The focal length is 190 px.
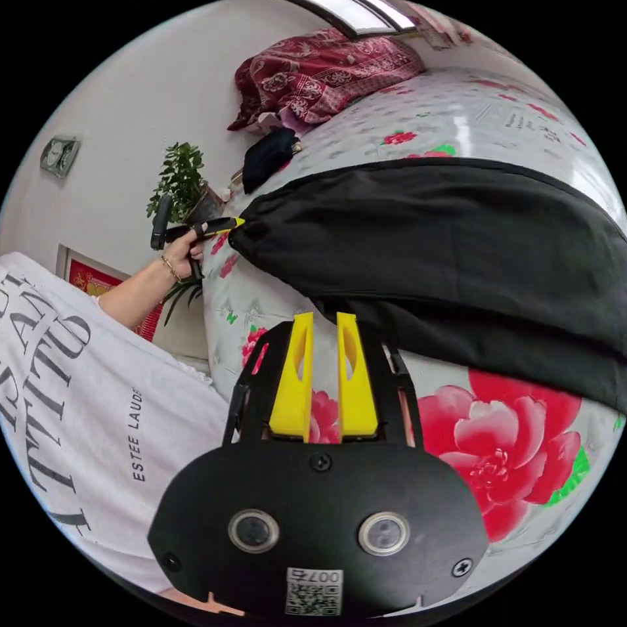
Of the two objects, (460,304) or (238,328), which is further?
(238,328)

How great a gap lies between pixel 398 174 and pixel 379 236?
0.135m

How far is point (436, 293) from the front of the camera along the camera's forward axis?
159 mm

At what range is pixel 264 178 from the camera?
25.92 inches

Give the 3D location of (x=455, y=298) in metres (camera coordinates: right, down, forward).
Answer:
(0.135, -0.016, 0.147)

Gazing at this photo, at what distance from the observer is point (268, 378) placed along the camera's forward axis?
77 millimetres

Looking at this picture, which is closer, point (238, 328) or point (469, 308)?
point (469, 308)

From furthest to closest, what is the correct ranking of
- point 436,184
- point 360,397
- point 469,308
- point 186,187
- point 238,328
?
1. point 186,187
2. point 238,328
3. point 436,184
4. point 469,308
5. point 360,397

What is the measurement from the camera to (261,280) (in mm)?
377

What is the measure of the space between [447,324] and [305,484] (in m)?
0.175

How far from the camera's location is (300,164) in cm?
52.4

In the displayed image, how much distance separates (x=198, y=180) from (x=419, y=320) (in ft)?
3.472

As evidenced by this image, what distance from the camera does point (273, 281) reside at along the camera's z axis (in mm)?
349

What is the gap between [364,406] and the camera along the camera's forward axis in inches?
2.54

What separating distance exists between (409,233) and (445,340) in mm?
135

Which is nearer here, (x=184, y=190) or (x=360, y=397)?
(x=360, y=397)

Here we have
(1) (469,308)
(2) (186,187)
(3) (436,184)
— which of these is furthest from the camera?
(2) (186,187)

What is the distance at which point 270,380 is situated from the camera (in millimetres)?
76

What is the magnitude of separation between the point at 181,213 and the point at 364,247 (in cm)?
92.9

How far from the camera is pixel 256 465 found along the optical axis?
4.1 centimetres

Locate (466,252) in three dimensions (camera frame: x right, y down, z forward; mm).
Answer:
(162, -67, 152)

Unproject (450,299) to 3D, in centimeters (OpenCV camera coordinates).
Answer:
(13.1, -1.4, 14.9)

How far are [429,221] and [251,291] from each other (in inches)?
13.57
